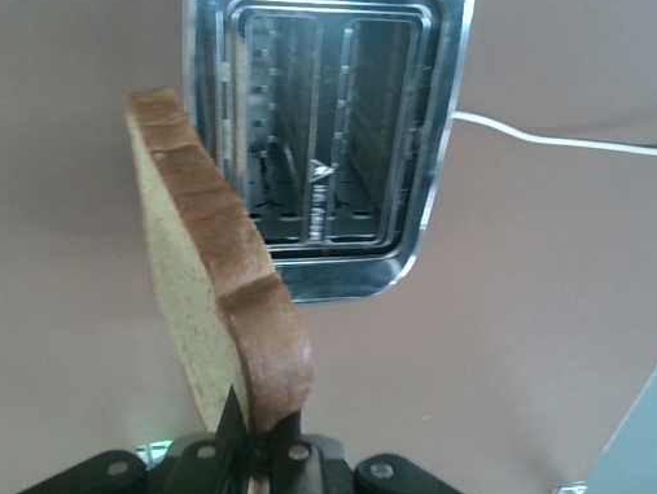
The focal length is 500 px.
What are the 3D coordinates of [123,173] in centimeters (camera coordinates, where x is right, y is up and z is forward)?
(-19.4, 7.0, 46.4)

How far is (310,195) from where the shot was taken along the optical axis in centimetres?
31.2

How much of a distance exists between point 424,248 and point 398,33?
1.080 feet

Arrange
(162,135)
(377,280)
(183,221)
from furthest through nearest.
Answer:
(377,280), (162,135), (183,221)

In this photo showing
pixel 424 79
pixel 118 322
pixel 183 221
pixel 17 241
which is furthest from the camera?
pixel 118 322

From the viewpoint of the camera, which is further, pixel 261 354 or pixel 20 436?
pixel 20 436

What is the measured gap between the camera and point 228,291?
132mm

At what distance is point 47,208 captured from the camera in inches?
18.40

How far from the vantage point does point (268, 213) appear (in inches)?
13.18

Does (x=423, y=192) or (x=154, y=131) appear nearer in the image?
(x=154, y=131)

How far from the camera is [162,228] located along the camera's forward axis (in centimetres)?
19.3

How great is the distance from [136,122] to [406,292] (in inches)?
18.35

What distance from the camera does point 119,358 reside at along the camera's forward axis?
586mm

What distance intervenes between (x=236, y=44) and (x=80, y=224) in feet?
1.031

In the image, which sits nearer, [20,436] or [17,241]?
[17,241]

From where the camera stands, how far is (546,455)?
875 millimetres

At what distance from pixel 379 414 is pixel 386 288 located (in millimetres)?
426

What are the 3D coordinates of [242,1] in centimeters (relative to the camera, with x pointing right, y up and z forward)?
(-4.2, 12.1, 24.2)

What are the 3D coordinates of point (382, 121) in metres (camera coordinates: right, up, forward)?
(0.035, 0.082, 0.326)

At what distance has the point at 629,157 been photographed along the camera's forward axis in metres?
0.566

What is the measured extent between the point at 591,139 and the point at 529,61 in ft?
0.409

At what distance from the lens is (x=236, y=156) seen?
0.288 metres

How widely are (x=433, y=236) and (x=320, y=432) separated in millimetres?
345
